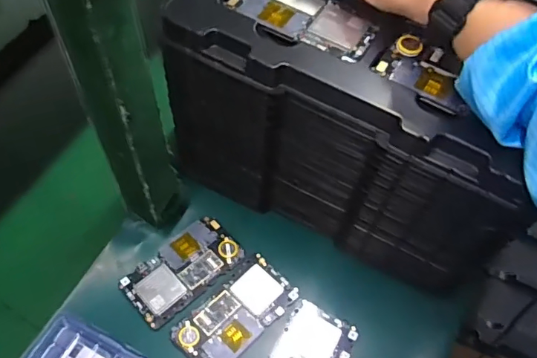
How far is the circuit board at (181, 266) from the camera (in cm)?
51.5
